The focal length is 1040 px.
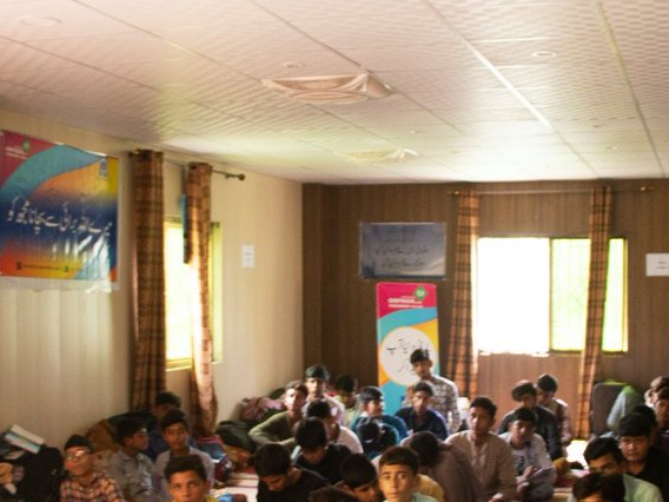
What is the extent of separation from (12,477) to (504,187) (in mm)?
6753

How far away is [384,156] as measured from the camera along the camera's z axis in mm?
9005

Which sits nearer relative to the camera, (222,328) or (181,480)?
(181,480)

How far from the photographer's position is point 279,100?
20.7 ft

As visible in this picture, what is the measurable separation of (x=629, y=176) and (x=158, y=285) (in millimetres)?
5245

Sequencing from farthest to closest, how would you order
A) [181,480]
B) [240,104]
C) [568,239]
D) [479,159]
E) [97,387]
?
[568,239] > [479,159] > [97,387] > [240,104] > [181,480]

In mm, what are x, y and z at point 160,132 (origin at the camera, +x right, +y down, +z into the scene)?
(-1275, -867, 7726)

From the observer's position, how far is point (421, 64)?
5.26m

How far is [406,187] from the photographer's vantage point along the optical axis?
11.7 metres

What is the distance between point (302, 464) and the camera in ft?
20.2

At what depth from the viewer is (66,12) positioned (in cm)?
430

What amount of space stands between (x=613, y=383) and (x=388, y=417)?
318cm

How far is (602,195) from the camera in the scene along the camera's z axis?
35.9 ft

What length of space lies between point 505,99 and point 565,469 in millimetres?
3128

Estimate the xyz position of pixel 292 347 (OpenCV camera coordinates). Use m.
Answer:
(-0.47, 1.08, 11.58)

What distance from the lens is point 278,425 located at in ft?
28.6

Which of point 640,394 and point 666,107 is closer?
point 666,107

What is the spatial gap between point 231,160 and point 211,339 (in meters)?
1.65

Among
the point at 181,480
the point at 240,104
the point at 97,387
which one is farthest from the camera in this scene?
the point at 97,387

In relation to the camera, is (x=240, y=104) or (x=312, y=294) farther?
(x=312, y=294)

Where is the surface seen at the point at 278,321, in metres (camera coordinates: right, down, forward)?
(-0.60, 0.76, 11.22)

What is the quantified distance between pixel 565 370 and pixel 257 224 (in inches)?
143

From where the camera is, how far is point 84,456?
5381 millimetres
